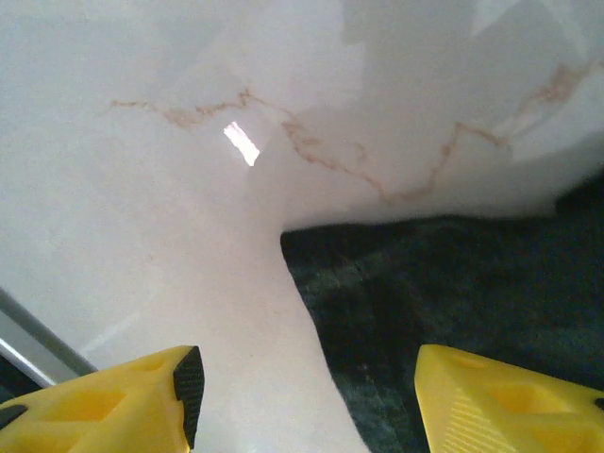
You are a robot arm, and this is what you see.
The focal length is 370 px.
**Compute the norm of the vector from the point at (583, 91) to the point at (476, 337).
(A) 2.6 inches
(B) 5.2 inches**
A

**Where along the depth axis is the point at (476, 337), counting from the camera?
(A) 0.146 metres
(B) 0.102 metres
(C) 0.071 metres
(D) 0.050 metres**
B

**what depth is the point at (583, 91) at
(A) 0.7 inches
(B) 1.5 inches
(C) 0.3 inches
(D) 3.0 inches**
D

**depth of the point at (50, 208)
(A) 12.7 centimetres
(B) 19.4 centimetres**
A

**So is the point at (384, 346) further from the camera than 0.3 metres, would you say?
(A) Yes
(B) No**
B

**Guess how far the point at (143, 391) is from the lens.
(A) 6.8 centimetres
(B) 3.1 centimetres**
A

